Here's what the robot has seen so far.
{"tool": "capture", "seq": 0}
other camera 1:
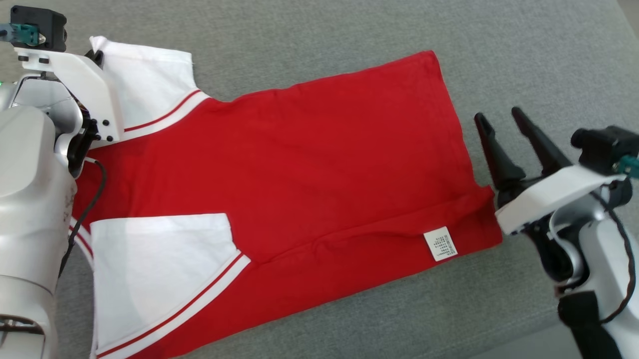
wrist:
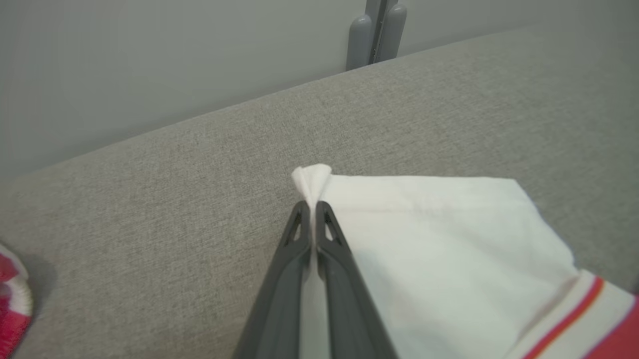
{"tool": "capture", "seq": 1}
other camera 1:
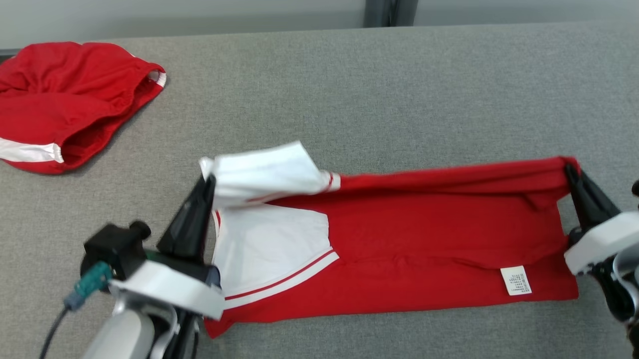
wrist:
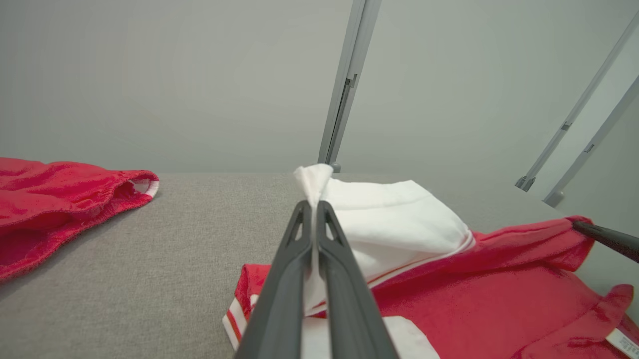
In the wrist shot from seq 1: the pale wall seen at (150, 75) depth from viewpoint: 50 centimeters.
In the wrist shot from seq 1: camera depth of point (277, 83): 59 centimeters.
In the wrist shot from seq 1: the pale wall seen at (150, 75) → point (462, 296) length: 66 centimeters.
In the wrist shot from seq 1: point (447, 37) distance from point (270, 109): 53 centimeters.
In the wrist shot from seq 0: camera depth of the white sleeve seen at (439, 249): 11 centimeters.
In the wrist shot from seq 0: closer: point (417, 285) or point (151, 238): Point (417, 285).
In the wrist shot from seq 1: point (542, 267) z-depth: 31 centimeters.
